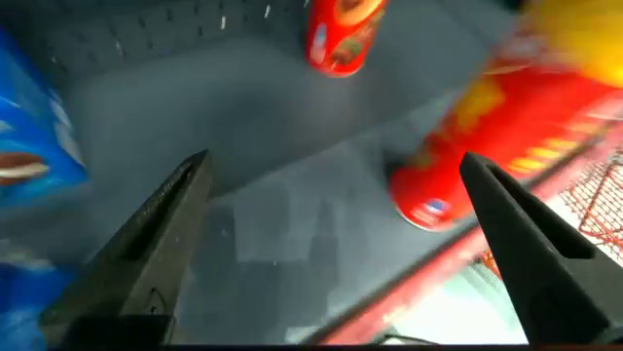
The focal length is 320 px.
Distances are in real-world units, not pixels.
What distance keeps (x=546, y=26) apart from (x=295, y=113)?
7.69 inches

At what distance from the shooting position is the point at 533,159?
16.0 cm

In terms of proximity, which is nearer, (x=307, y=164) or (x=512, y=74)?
(x=512, y=74)

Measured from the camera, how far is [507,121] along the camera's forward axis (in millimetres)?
150

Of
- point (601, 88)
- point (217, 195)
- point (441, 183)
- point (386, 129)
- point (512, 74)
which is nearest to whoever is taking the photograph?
point (601, 88)

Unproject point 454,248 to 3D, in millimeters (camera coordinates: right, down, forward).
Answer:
(114, 55, 252)

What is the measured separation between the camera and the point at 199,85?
0.282 metres

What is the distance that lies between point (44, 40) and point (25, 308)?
0.644 feet

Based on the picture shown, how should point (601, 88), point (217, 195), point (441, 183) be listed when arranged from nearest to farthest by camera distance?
point (601, 88), point (441, 183), point (217, 195)

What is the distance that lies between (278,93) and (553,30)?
8.40 inches

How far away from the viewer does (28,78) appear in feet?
0.668

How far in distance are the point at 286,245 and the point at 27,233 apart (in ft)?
0.557

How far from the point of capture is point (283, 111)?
0.285m

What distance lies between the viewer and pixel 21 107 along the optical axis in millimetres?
172

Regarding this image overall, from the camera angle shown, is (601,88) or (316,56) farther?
(316,56)

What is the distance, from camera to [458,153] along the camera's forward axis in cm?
18.3

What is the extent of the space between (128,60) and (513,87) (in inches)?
11.67

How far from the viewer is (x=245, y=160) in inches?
10.08

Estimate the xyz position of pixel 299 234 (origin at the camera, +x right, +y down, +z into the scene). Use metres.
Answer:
(-0.009, 0.041, 0.236)

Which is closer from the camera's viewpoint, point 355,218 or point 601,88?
point 601,88

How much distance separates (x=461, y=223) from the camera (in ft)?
0.871

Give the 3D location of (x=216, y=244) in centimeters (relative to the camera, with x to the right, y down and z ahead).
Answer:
(-6.6, 4.5, 22.3)

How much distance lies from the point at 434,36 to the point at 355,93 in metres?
0.175
